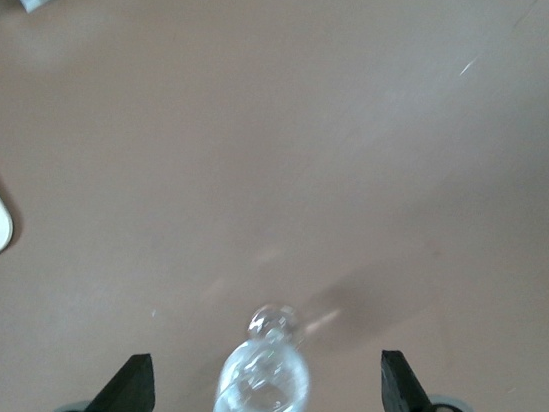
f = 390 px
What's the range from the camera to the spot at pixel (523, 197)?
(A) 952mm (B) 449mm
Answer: B
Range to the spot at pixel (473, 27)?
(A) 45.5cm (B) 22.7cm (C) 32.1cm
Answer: A
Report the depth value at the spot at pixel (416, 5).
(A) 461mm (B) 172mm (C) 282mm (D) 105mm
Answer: A
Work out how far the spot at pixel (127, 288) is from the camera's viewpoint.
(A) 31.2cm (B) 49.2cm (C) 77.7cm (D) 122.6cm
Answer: B
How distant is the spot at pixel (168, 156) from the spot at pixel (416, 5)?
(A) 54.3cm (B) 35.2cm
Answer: B
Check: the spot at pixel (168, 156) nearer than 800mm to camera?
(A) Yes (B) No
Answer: A
